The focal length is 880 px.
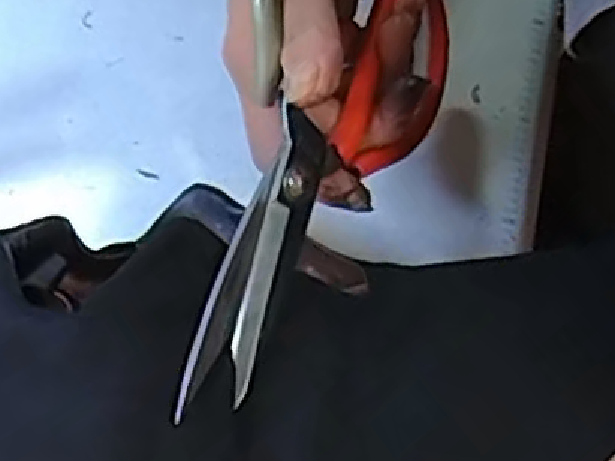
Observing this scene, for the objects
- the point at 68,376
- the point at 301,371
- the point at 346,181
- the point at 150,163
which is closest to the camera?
the point at 68,376

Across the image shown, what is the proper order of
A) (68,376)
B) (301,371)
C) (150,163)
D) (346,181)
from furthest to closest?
(150,163), (346,181), (301,371), (68,376)

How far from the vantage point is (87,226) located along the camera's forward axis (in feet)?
1.32

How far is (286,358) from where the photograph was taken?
0.29 metres

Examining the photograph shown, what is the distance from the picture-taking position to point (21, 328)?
10.37 inches

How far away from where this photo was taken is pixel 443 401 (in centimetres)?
28.3

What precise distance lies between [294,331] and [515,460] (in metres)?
0.08

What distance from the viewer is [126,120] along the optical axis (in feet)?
1.34

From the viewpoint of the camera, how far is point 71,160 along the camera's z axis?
1.333 feet

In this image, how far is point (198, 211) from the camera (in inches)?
13.94

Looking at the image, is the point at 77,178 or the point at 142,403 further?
the point at 77,178

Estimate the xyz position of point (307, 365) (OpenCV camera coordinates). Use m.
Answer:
(0.000, 0.044, 0.290)

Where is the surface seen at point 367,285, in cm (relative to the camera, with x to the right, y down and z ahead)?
(2.2, 2.0, 32.9)

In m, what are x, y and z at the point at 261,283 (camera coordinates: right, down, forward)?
(-0.015, 0.017, 0.286)

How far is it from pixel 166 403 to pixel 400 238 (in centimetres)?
17.0

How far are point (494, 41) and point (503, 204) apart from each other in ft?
0.26

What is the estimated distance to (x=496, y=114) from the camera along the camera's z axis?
16.22 inches

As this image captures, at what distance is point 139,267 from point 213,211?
0.278 feet

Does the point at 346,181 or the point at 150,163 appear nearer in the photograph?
the point at 346,181

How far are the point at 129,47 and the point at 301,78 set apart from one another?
16.7cm

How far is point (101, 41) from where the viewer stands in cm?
41.2

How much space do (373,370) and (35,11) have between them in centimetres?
24.6

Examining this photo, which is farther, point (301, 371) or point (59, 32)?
point (59, 32)
